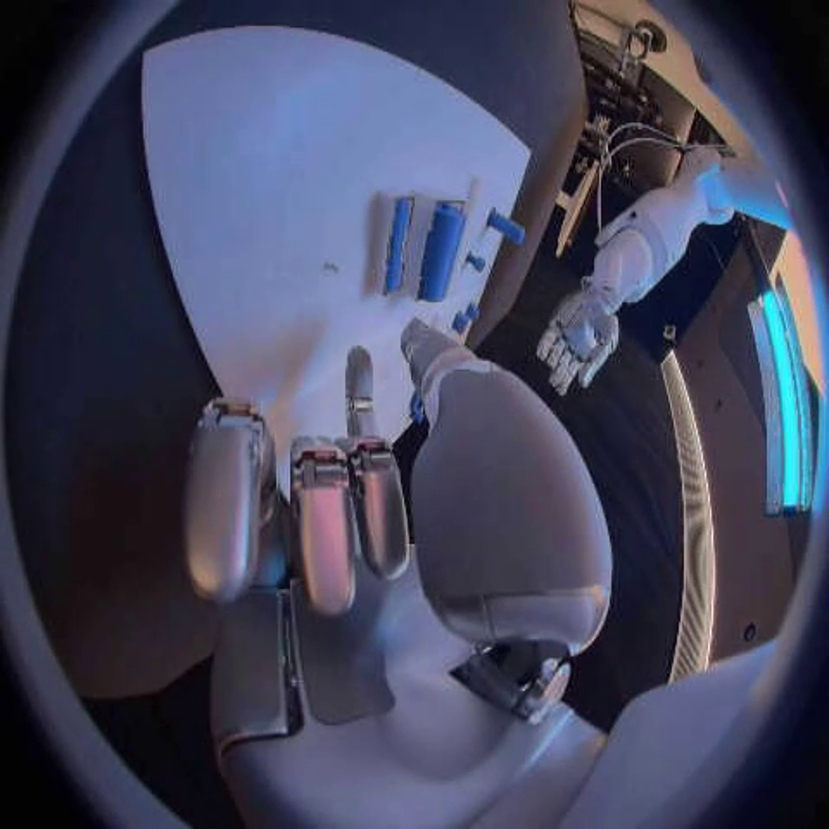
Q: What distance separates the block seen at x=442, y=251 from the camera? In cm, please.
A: 15.8 centimetres
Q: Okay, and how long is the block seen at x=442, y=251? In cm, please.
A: 6.6 centimetres
